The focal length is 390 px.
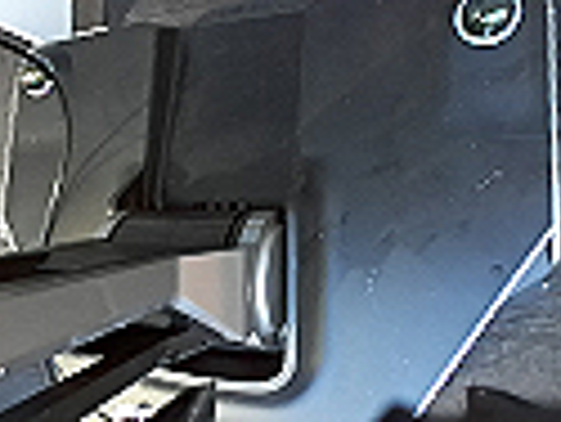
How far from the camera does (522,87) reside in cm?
35.6

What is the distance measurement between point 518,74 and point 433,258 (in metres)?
0.18

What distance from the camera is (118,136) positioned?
48.2 cm

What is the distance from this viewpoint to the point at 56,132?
511 mm

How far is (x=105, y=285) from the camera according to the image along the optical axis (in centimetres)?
19.0

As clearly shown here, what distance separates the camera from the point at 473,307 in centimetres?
35.3

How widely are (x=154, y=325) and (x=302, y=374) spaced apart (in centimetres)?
18.1

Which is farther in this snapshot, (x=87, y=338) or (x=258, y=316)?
(x=258, y=316)

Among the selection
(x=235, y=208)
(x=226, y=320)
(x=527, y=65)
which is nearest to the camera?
(x=226, y=320)

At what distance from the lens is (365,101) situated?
0.40 meters

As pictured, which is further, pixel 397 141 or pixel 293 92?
pixel 293 92

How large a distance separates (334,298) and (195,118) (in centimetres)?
27.7

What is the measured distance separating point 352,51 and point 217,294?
0.28 meters

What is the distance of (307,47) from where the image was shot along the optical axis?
423mm

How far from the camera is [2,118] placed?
0.89 m

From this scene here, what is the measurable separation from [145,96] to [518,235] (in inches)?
16.83

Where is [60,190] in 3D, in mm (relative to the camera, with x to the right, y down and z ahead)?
(-284, -26, 499)

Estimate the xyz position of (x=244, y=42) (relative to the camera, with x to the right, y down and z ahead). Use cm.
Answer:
(-4.5, -21.1, 49.1)

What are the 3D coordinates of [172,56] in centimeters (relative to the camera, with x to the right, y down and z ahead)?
(-13.9, -19.9, 50.3)

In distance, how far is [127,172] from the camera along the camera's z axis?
472 mm

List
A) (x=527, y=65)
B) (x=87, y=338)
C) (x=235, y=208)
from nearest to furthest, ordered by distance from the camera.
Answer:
(x=87, y=338), (x=527, y=65), (x=235, y=208)

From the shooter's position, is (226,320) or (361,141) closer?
(226,320)

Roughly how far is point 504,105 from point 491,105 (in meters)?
0.01
